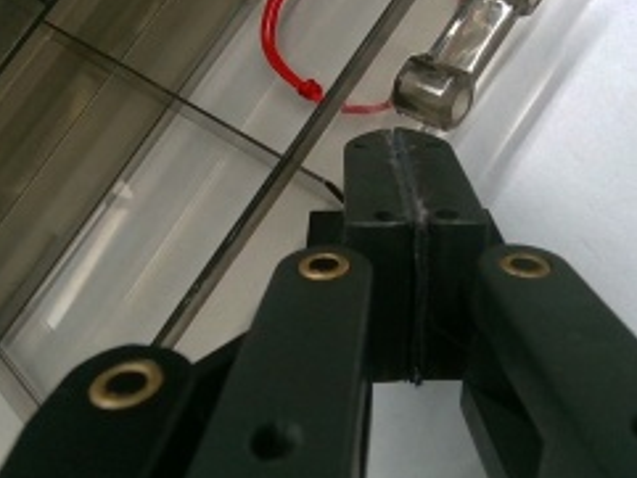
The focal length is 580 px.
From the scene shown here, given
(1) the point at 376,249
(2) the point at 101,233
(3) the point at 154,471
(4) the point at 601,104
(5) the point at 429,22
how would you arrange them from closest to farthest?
(3) the point at 154,471 → (1) the point at 376,249 → (4) the point at 601,104 → (5) the point at 429,22 → (2) the point at 101,233

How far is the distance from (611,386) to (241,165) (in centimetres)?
9.8

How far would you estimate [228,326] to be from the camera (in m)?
0.117

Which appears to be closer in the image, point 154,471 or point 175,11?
point 154,471

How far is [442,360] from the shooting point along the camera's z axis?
82 millimetres

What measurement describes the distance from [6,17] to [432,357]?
4.13 inches

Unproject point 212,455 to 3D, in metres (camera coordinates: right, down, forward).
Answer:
(-0.009, 0.018, 0.048)

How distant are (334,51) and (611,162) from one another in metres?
0.068

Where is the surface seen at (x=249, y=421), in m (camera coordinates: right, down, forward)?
(-0.006, 0.016, 0.051)

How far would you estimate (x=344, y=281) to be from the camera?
0.226 ft

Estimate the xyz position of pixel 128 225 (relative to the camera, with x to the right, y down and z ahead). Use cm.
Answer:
(-4.6, -0.3, 14.3)

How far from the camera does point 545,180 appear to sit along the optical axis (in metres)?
0.098

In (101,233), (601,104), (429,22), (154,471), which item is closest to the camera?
(154,471)

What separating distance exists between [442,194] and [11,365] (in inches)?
4.57

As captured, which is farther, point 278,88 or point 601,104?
point 278,88

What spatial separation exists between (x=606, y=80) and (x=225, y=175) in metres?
0.082

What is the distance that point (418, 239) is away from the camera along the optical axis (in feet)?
0.252

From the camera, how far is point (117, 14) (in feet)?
0.427

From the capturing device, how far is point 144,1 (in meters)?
0.132

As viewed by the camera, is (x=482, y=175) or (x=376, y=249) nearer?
(x=376, y=249)

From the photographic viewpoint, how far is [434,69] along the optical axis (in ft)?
0.312

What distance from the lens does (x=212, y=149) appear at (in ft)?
0.456

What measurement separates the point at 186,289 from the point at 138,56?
57 mm
